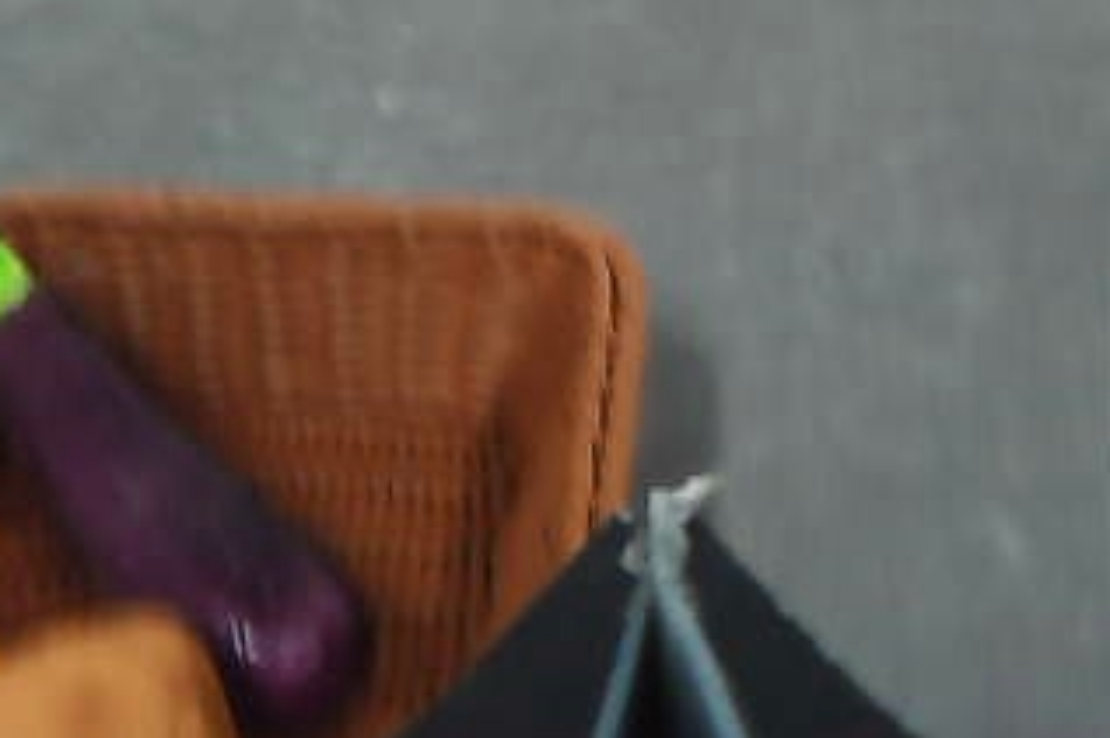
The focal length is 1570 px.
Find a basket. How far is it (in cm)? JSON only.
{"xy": [421, 369], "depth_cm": 43.7}
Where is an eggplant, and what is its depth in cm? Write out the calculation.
Pixel: (173, 529)
Edges: (78, 547), (187, 434)
Apparent size = √((187 - 78)² + (547 - 434)²) = 157 px
Physical size ≈ 3.4 cm
Distance from the camera = focal length × physical size / apparent size = 1570 × 3.4 / 157 = 34.0 cm
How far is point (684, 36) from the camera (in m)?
0.652
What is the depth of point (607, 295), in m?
0.403
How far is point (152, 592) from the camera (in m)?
0.335
